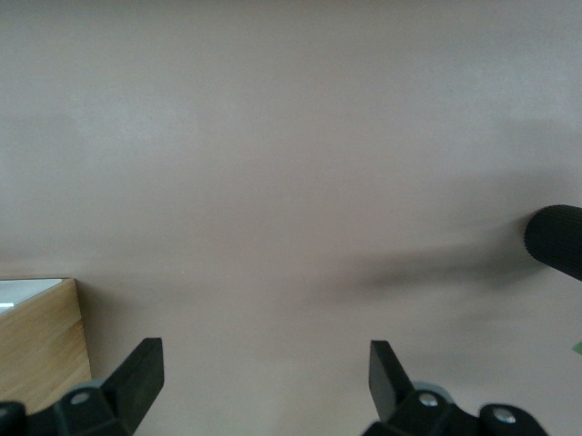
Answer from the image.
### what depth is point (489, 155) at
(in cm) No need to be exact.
Roughly 53 cm

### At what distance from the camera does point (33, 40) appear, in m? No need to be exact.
Roughly 0.53 m

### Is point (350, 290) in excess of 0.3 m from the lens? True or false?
True

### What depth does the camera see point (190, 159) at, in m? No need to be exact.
Roughly 0.55 m

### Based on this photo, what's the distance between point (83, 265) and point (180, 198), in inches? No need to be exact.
Roughly 8 in

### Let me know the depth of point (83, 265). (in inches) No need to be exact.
Roughly 24 in

